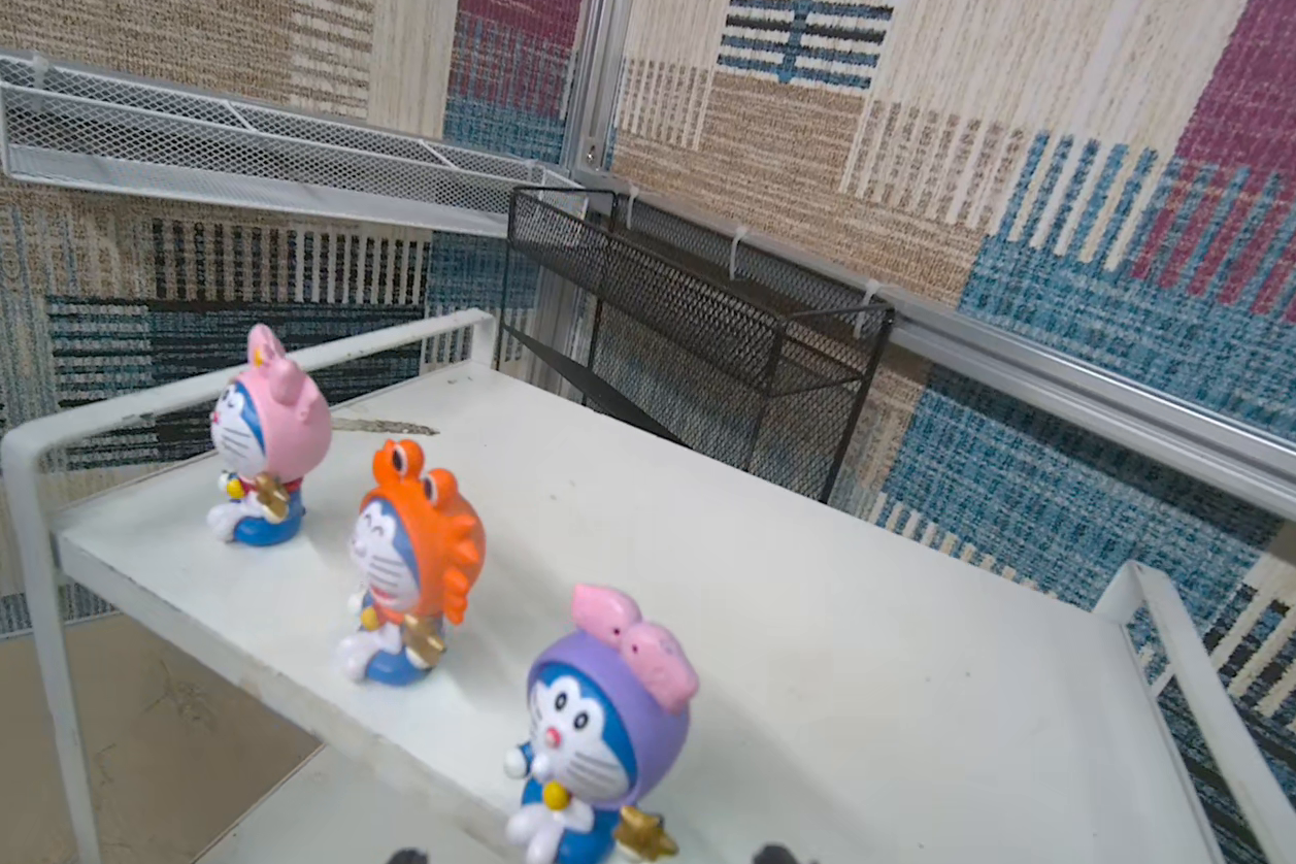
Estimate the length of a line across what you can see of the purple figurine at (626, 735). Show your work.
Physical span ≈ 2.7 cm
Edges: (527, 722), (684, 743)
Apparent span = √((684 − 527)² + (743 − 722)²) = 158 px
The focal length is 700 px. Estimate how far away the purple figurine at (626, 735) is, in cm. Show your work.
Depth = focal length × physical span ÷ apparent span = 700 × 2.7 ÷ 158 = 12.0 cm
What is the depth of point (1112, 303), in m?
0.425
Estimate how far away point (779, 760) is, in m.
0.164
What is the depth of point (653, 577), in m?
0.217
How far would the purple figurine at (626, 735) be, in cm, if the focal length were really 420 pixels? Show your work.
Depth = focal length × physical span ÷ apparent span = 420 × 2.7 ÷ 158 = 7.2 cm
